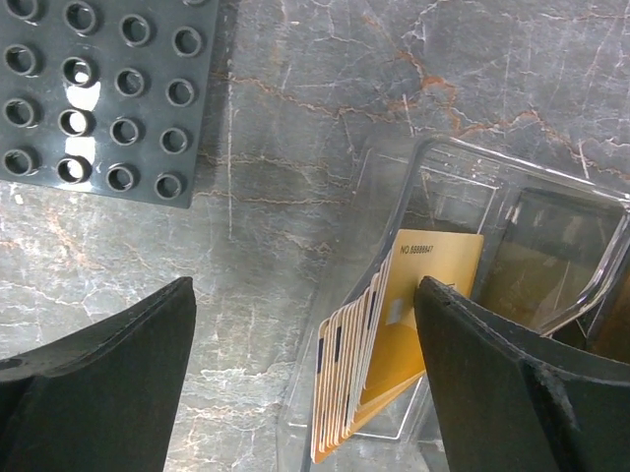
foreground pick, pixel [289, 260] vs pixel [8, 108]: pixel [8, 108]
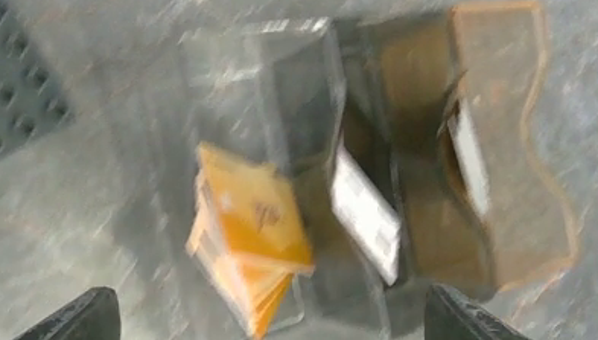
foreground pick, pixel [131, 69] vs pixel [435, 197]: pixel [131, 69]
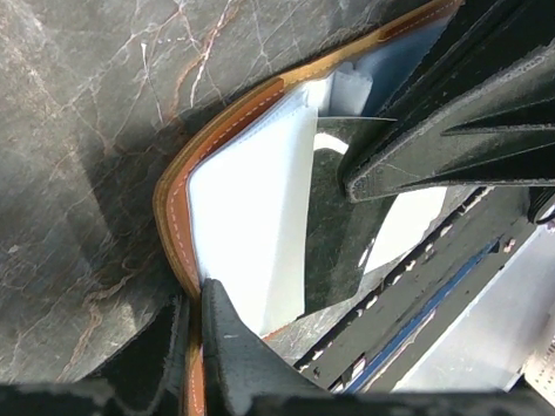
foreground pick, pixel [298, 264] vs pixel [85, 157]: pixel [85, 157]
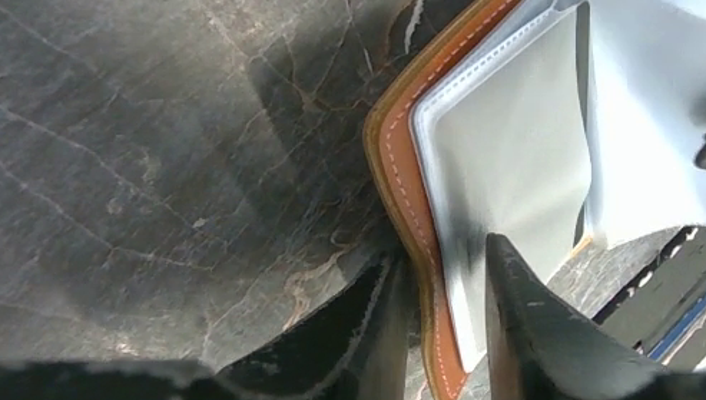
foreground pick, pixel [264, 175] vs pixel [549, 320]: pixel [549, 320]
